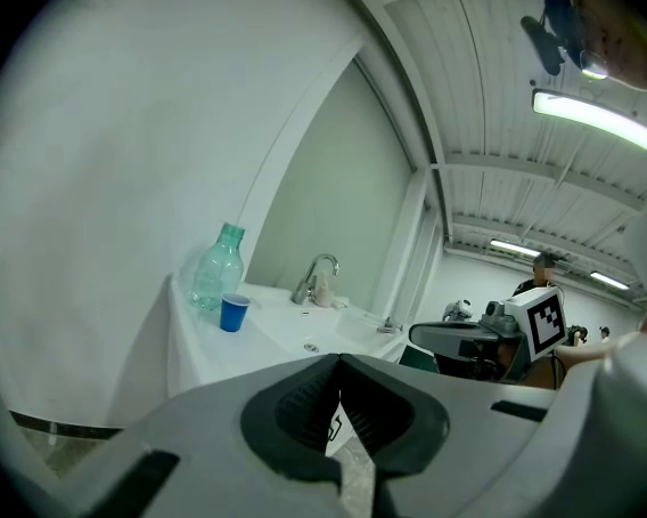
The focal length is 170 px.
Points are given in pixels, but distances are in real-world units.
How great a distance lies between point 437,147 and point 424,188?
0.543 m

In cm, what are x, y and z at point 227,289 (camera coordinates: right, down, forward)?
(-27.1, 8.2, 44.9)

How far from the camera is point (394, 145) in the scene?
1.554m

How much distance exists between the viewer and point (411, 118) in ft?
4.405

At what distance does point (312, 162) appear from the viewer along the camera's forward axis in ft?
2.990

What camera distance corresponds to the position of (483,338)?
12.2 centimetres

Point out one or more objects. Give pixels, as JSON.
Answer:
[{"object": "ribbed roof", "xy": [508, 59]}]

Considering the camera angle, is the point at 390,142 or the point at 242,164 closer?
the point at 242,164

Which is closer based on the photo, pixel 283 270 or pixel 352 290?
pixel 283 270

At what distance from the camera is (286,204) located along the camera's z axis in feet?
2.822

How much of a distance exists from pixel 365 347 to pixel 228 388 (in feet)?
2.951

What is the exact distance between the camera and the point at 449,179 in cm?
223.6

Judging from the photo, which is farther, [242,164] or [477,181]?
[477,181]

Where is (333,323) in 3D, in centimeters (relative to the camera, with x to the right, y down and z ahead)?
(5.1, 35.6, 90.7)

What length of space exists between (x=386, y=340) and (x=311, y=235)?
28.45 inches

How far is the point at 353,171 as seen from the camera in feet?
3.899

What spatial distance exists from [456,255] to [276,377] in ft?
16.728

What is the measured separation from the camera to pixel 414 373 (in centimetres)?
6.9
